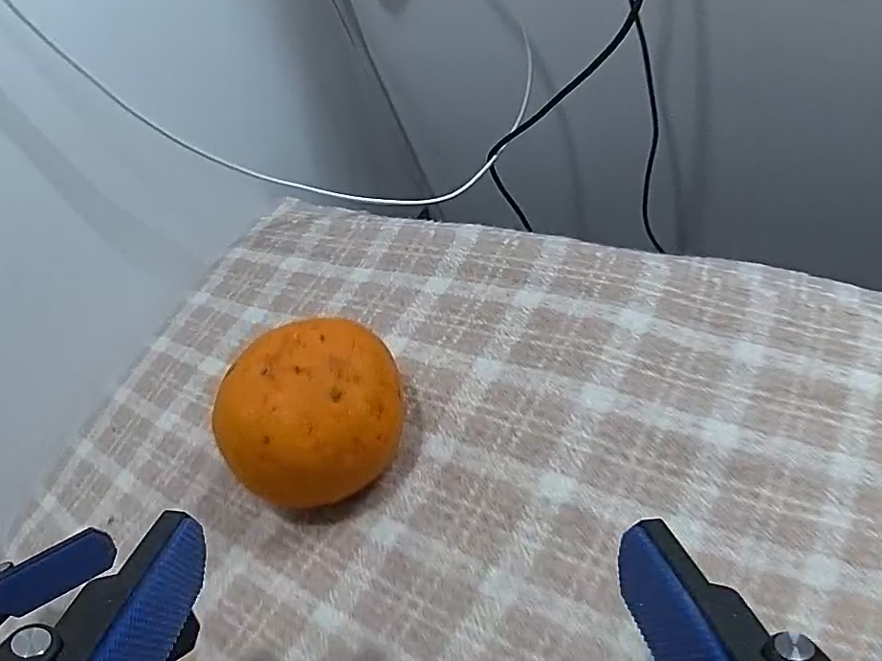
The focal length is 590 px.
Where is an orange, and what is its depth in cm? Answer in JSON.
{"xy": [309, 405], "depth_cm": 19.3}
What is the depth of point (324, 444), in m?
0.191
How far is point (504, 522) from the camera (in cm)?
19.3
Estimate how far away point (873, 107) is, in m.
0.239
